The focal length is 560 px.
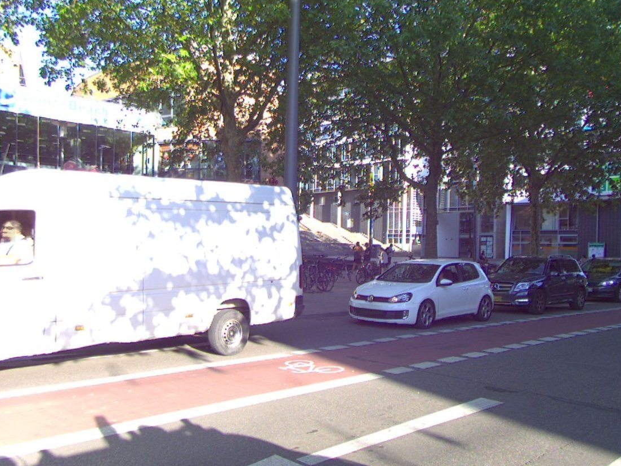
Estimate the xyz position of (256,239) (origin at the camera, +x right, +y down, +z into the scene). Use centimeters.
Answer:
(-86, 9, 871)

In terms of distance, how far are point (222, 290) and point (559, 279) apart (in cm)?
1203

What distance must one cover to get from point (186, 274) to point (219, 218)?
1017mm

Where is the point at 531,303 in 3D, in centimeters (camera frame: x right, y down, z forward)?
(597, 189, 1618)

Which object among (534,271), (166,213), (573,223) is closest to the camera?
(166,213)

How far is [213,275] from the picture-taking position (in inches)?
317

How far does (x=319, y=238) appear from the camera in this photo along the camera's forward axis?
223 feet

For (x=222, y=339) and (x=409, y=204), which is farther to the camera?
(x=409, y=204)

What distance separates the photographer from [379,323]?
12.4m

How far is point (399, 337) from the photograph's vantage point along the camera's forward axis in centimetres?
1030

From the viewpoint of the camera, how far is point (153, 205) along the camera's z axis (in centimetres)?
746

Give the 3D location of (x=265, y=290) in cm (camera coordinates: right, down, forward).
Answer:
(-73, 87, 880)

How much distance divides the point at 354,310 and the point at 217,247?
524 centimetres

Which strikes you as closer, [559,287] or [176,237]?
[176,237]

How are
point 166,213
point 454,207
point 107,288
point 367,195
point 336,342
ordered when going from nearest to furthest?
point 107,288
point 166,213
point 336,342
point 367,195
point 454,207

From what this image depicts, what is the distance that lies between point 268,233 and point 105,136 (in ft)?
141

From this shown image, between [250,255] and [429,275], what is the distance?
663cm

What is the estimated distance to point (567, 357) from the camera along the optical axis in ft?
29.0

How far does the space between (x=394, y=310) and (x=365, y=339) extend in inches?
77.8

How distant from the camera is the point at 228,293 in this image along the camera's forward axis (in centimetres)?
823

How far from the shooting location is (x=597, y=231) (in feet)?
189

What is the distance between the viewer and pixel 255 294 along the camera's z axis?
8661mm

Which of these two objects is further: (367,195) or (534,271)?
(367,195)
